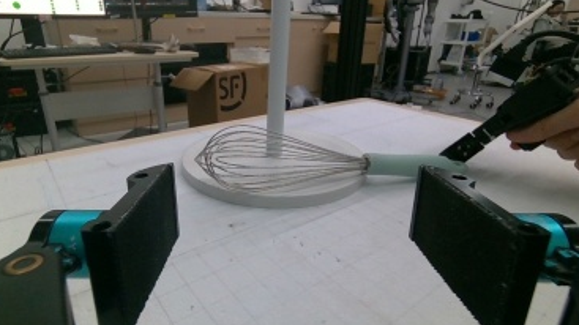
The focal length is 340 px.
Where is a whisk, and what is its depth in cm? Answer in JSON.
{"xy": [256, 160], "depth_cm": 38.4}
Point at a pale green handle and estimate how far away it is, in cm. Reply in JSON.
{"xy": [399, 164], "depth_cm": 35.6}
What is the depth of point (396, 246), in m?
0.257
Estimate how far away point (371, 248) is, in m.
0.256
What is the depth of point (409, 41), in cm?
337.0
